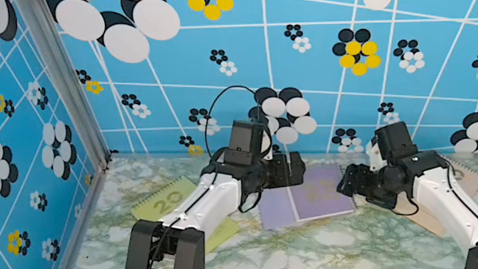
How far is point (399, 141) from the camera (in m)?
0.905
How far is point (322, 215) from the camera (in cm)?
111.4
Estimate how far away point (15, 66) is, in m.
0.918
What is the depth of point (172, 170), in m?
1.209
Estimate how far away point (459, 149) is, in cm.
125.6
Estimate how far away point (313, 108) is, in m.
1.164
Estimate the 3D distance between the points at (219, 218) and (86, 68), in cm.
57.2
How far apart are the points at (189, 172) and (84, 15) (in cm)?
40.6
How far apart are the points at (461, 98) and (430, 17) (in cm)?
23.2
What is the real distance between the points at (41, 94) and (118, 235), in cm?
33.0
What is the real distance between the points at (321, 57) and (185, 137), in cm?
40.3
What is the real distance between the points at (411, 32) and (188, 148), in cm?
61.1
